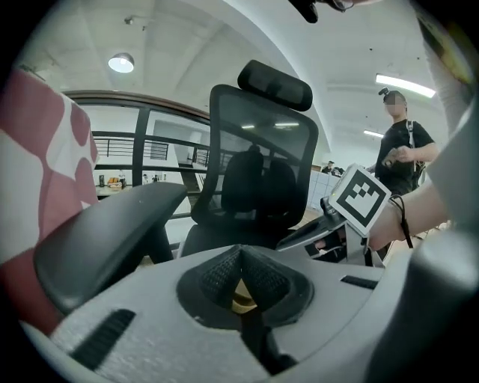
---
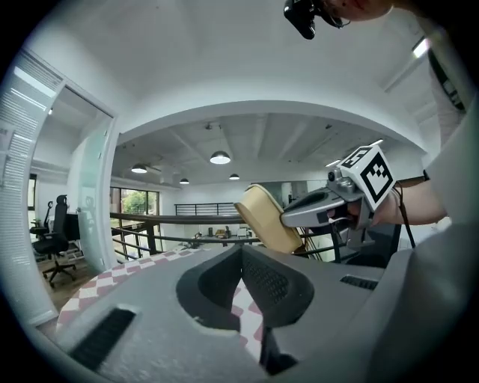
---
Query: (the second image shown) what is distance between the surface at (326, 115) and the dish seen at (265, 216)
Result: Best guess: 1.75 meters.
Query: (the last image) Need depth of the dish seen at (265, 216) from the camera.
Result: The camera is 0.19 meters from the dish seen at (265, 216).
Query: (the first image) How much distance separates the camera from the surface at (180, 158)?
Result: I'd say 5.80 meters.
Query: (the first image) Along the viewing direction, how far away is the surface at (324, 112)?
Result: Approximately 2.23 meters.
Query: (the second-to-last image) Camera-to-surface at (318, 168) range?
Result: 4.76 meters.
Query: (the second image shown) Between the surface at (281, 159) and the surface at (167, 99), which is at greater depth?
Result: The surface at (281, 159) sits farther back.
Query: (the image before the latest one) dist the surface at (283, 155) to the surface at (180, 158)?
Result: ~6.60 meters
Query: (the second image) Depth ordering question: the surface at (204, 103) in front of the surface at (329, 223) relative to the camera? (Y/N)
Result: N
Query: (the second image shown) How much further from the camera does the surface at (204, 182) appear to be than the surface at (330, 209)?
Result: The surface at (204, 182) is farther by 6.26 meters.
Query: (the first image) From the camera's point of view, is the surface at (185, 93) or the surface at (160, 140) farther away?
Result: Probably the surface at (185, 93).
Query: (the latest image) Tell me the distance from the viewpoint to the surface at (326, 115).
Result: I'd estimate 1.10 meters.
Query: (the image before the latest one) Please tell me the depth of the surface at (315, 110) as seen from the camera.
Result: Roughly 1.83 meters.
